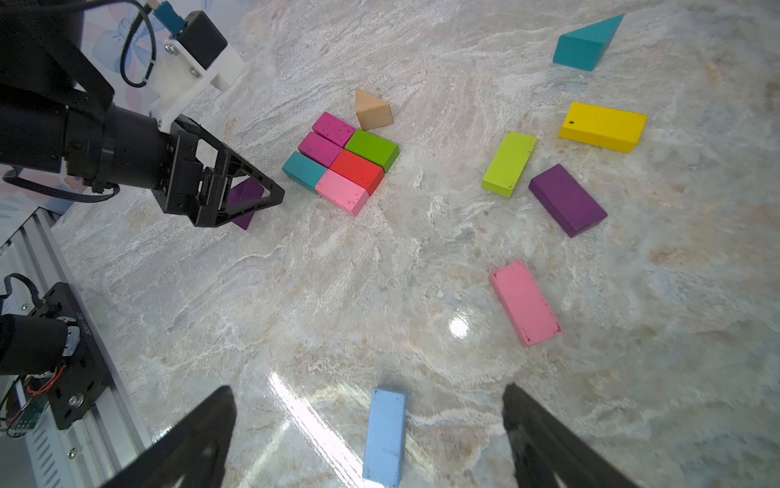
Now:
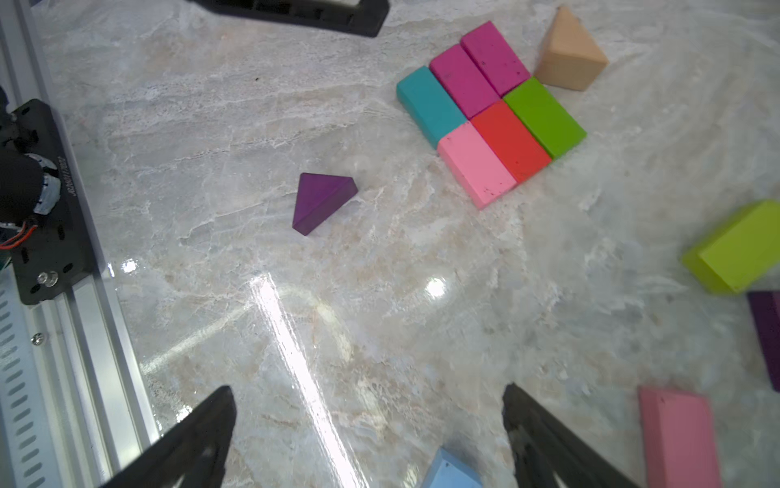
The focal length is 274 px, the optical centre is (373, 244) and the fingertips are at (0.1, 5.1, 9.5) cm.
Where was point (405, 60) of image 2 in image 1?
[287, 153]
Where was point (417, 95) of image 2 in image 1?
[295, 168]
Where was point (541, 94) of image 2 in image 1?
[366, 136]
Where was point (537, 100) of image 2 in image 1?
[364, 140]
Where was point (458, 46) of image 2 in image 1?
[311, 132]
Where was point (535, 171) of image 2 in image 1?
[379, 178]
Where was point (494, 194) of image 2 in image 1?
[355, 202]
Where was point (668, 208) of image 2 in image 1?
[465, 162]
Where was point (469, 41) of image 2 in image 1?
[316, 127]
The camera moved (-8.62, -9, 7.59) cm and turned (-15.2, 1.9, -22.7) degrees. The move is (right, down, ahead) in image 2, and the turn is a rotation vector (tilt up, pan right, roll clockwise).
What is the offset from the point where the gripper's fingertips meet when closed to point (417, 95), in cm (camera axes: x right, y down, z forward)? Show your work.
Match in image 1: (295, 168)
Lens distortion: small
With the camera's turn undone = (295, 168) rotated by (15.2, -1.9, 22.7) degrees = (330, 51)
Parallax in x = 330 - 417 = -87 px
Pixels from centre = 330 - 373 = -43 px
Depth = (focal length · move right - pixels from centre · move ahead) / parallax = (274 · (-8.62) - (-43) · 7.59) / (-87) = (-2361.88 - (-326.37)) / (-87) = -2035.51 / (-87) = 23.4 cm
Right of the camera ≈ 3.8 cm
Down from the camera ≈ -11.9 cm
Offset = (right, down, depth) - fingertips = (3.8, -11.9, 23.4) - (0.1, 5.1, 9.5) = (3.7, -17.0, 13.9) cm
Would the fingertips close on that exact spot? no
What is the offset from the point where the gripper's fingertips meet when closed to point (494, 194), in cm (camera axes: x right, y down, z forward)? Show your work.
Match in image 1: (355, 202)
Lens distortion: small
With the camera's turn undone = (355, 202) rotated by (15.2, -1.9, 22.7) degrees = (378, 118)
Parallax in x = 378 - 494 = -116 px
Pixels from centre = 378 - 373 = 5 px
Depth = (focal length · move right - pixels from centre · move ahead) / parallax = (274 · (-8.62) - 5 · 7.59) / (-116) = (-2361.88 - 37.95) / (-116) = -2399.83 / (-116) = 20.7 cm
Right of the camera ≈ 9.2 cm
Down from the camera ≈ -3.5 cm
Offset = (right, down, depth) - fingertips = (9.2, -3.5, 20.7) - (0.1, 5.1, 9.5) = (9.1, -8.6, 11.2) cm
Would the fingertips close on that exact spot? no
